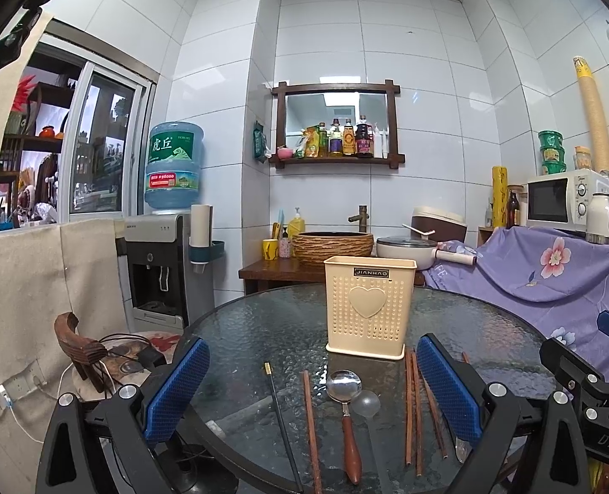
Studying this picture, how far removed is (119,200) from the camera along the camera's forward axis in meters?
0.981

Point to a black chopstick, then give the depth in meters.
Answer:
(282, 425), 0.234 meters

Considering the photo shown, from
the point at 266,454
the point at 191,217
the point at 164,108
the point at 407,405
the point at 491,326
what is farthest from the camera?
the point at 164,108

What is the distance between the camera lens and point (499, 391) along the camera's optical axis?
0.183ft

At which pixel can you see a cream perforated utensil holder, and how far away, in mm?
[370, 308], 375 mm

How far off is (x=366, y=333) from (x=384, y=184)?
1.186 metres

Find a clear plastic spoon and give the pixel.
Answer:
[369,417]

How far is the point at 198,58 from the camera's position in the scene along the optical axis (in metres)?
1.098

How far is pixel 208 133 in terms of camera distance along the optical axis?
1128 mm

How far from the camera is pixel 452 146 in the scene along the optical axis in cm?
129.7

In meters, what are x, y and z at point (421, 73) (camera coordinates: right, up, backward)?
(0.733, 1.136, -1.264)

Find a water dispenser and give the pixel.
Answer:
(162, 265)

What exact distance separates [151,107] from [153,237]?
0.738m

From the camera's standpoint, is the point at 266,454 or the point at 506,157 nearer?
the point at 266,454

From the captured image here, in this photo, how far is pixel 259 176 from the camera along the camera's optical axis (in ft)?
4.371

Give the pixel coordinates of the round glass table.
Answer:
(271,324)

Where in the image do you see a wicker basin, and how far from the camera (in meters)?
[334,246], 1.055 meters

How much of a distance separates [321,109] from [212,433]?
1610 mm

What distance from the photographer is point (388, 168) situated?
1.386m

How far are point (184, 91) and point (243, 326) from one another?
4.321ft

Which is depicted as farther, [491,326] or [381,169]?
[381,169]

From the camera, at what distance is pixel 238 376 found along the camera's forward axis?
1.098 feet

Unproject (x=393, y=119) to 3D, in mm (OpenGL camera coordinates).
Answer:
(509, 753, -1315)
